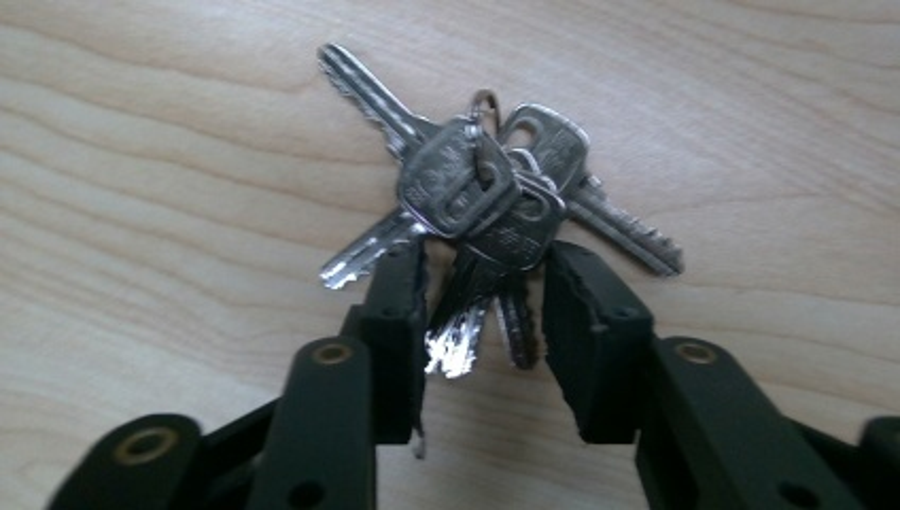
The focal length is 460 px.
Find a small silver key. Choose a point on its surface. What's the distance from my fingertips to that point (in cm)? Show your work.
Where the fingertips would meet: pixel (485, 281), depth ≈ 11.2 cm
Small silver key: pixel (557, 147), depth ≈ 10.1 cm
Ahead = object depth − fingertip depth = 10.1 − 11.2 = -1.1 cm
Right of the fingertips ≈ 1.5 cm
Down from the fingertips ≈ -3.0 cm
Total distance = √(ahead² + right² + down²) = √((-1.1)² + 1.5² + (-3.0)²) = 3.5 cm
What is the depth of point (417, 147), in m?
0.101
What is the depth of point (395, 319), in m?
0.069
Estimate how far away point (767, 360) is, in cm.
10.8
